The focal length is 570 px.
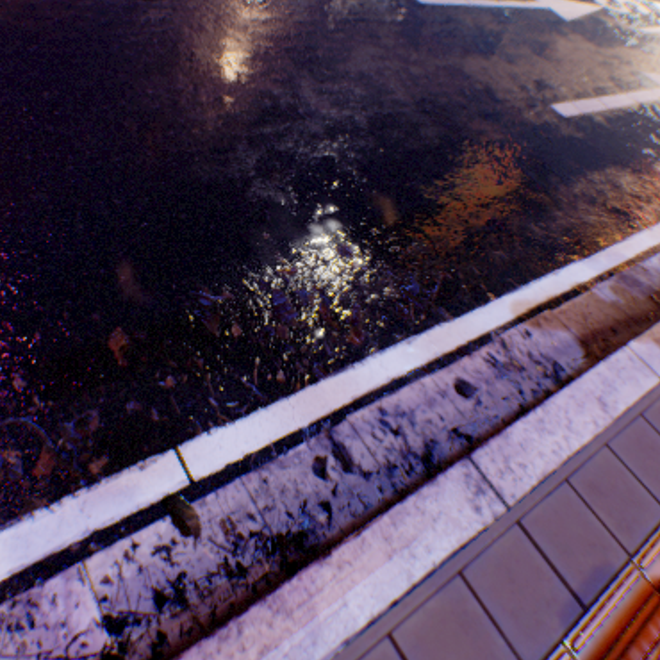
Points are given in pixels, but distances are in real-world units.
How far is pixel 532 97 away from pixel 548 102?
0.18 m

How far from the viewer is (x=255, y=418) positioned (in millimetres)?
2379

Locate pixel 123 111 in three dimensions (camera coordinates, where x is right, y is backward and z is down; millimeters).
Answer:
(-1236, -3160, -1312)

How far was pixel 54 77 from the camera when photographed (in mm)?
3105

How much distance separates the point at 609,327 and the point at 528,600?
6.54ft

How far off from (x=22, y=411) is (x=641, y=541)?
240 cm

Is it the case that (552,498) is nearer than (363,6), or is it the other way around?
(552,498)

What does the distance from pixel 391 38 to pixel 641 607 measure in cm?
477

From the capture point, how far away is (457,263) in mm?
3479

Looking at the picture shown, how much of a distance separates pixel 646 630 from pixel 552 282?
198cm

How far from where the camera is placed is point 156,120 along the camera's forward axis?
322cm

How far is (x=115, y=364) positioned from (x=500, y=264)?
241 cm

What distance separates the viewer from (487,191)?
13.5 ft

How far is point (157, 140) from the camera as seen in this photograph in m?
3.13

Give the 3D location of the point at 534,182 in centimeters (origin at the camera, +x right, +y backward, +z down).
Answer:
(156, -443, -116)

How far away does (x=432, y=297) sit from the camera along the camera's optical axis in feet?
10.5

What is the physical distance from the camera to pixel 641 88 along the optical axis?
6822 mm

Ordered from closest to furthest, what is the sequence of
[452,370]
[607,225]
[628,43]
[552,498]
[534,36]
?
[552,498]
[452,370]
[607,225]
[534,36]
[628,43]

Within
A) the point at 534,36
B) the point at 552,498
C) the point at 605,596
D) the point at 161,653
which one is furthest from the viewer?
the point at 534,36

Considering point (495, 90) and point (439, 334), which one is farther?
point (495, 90)

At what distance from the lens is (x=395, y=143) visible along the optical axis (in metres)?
4.05

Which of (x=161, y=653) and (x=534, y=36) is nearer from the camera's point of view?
(x=161, y=653)

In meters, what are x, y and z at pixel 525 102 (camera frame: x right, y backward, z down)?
(1.84, -5.35, -2.19)
